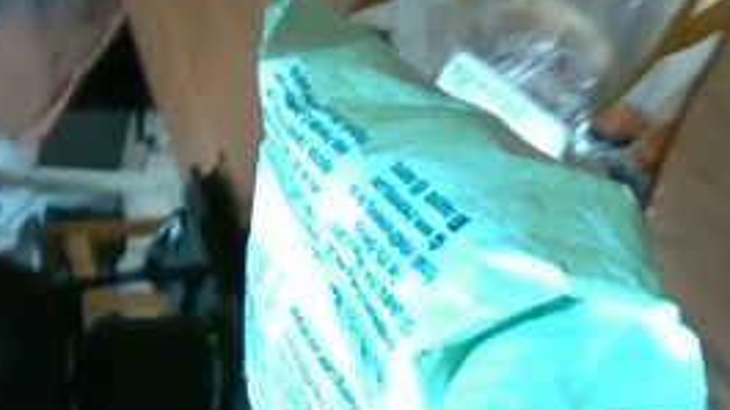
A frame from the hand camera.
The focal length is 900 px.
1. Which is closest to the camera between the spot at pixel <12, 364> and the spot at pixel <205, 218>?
the spot at pixel <12, 364>
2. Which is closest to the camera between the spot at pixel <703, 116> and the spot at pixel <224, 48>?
the spot at pixel <703, 116>
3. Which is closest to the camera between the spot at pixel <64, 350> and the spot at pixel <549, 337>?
the spot at pixel <549, 337>
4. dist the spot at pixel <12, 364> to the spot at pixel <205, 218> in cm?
15.9 centimeters
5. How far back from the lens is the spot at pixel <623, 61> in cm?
22.7 centimeters
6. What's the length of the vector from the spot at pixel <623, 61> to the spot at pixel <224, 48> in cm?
40.3 centimeters
